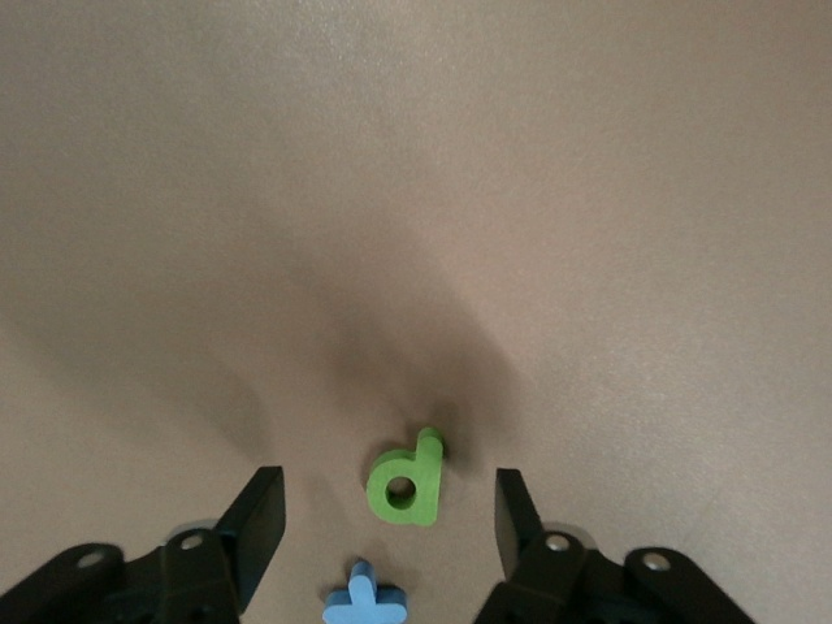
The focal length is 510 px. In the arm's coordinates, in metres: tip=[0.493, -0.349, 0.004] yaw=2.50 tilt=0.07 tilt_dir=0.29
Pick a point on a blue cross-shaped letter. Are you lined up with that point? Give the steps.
Blue cross-shaped letter: at (367, 597)
Where the gripper would land: (389, 502)
Offset right in the image ≈ -0.010 m
Offset up in the image ≈ -0.037 m
Image right, in the arm's axes = (cos(yaw), sin(yaw)) = (cos(2.50), sin(2.50)) = (-0.801, 0.598)
Image up, in the arm's axes = (-sin(yaw), cos(yaw)) = (-0.598, -0.801)
Move = offset right × image right + offset up × image up = -0.010 × (-0.801, 0.598) + (-0.037) × (-0.598, -0.801) = (0.030, 0.024) m
Goal = tip + move = (0.493, -0.349) + (0.030, 0.024) = (0.523, -0.325) m
Distance to move = √(0.030² + 0.024²) = 0.038 m
Lined up (within 0.02 m)? 0.038 ≥ 0.02, so no
